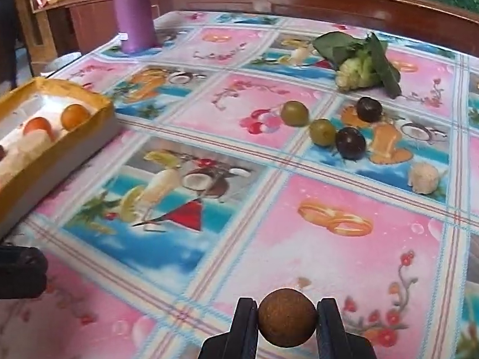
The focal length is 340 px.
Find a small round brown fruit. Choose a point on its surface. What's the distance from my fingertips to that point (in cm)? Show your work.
Where the fingertips would meet: pixel (285, 313), depth ≈ 12.9 cm
Small round brown fruit: pixel (287, 318), depth ≈ 10.9 cm
Forward = object depth - fingertip depth = 10.9 - 12.9 = -2.0 cm
Right of the fingertips ≈ 0.0 cm
Down from the fingertips ≈ -0.4 cm
Distance = √(forward² + right² + down²) = √((-2.0)² + 0.0² + (-0.4)²) = 2.0 cm
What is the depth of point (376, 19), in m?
1.03
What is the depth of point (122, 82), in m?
0.40
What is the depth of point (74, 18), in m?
1.29
